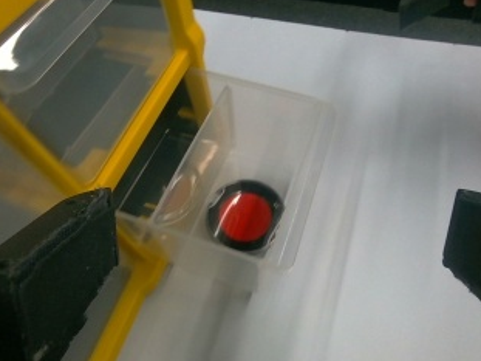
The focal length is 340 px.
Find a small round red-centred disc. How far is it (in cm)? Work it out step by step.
Location: (245, 211)
Edge pixels: (218, 216), (271, 216)
Size in pixels = 271 - 218 = 53 px
True size ≈ 4.1 cm
Depth = focal length * true size / size in pixels = 340 * 4.1 / 53 = 26.3 cm
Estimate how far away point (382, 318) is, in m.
0.246
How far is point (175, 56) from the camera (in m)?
0.228
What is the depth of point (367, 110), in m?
0.347
